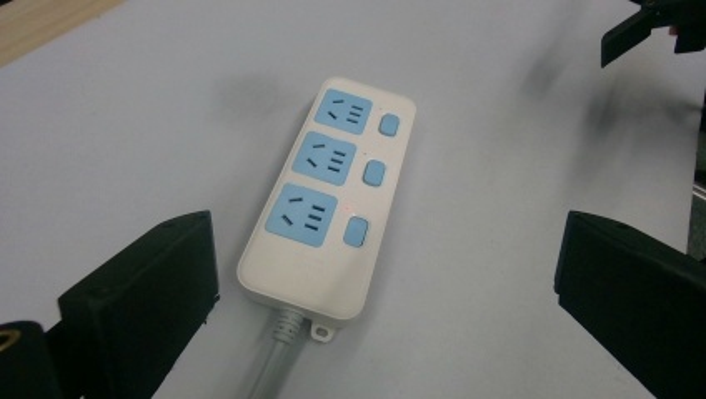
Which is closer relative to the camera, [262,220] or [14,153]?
[262,220]

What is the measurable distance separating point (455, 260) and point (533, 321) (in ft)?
0.20

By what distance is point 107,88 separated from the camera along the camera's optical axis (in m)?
0.27

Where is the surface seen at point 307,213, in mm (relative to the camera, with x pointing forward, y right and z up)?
(211, -27, -8)

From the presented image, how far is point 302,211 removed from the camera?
21.1 cm

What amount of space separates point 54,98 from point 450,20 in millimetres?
349

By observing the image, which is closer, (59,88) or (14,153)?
(14,153)

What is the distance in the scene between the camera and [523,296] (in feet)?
0.77

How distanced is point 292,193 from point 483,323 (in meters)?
0.14

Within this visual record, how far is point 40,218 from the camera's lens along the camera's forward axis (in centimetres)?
22.0

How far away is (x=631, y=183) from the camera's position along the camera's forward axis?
0.959 feet

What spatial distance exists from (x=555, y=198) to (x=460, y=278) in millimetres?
107

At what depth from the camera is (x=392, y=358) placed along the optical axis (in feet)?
0.68

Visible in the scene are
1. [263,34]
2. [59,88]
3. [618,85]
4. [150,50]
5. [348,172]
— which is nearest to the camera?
[348,172]

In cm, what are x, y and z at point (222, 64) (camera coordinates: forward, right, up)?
(29.8, -10.8, 11.3)

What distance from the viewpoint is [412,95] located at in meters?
0.31

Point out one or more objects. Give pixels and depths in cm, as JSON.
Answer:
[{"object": "power strip", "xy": [328, 200], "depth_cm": 21.6}]

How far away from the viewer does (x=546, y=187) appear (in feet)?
0.92
